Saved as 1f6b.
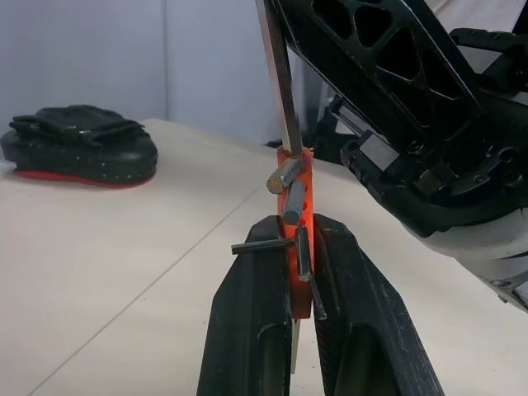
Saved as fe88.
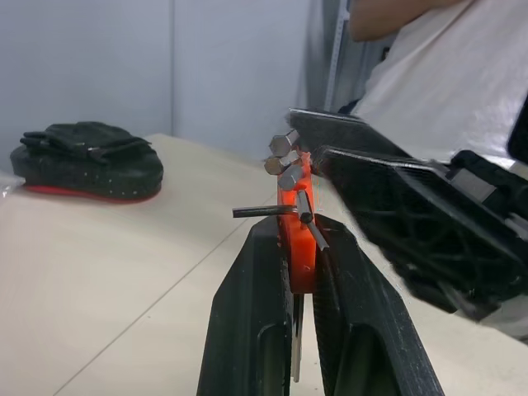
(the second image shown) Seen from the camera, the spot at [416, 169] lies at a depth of 8.6 centimeters.
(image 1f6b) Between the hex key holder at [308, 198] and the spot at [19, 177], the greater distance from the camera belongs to the spot at [19, 177].
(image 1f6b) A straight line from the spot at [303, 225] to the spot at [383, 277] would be 2.1 centimeters long.
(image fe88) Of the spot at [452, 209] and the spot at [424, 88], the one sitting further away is the spot at [424, 88].
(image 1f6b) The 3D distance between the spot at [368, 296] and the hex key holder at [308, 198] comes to 3.1 centimeters.
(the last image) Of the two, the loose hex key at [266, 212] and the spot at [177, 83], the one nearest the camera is the loose hex key at [266, 212].
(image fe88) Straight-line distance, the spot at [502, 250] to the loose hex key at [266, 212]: 6.3 centimeters.
